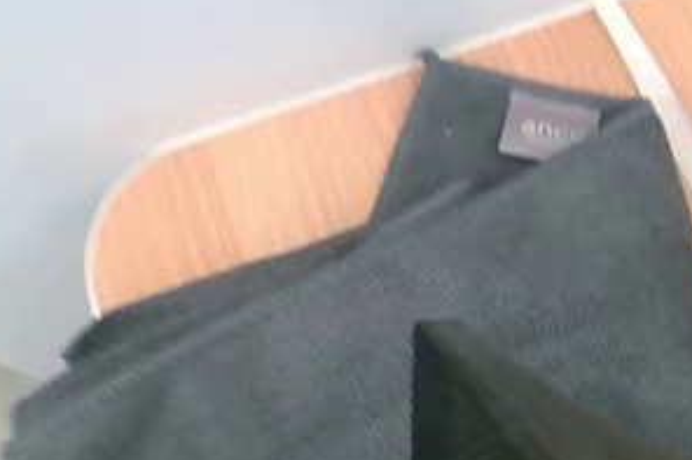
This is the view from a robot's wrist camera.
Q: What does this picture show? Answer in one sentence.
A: A dark grey piece of fabric with a small tag lies over a light wood-coloured surface with pale edging.
Q: How far is the small grey label at (552, 129) from me, looking through this camera?
A: approximately 35.6 cm
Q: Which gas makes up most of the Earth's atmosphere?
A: Nitrogen
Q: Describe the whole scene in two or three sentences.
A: A folded dark grey cloth is draped across a wood-grain surface that has a rounded corner and a pale border. A small greyish tag with light lettering is attached to the fabric near the top right. A plain pale grey area fills the upper left, and a dark pointed shape juts in from the bottom edge.
Q: To grasp the small grey label at (552, 129), what opening width is needed?
A: approximately 3.2 cm
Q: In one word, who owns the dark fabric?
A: Unknown
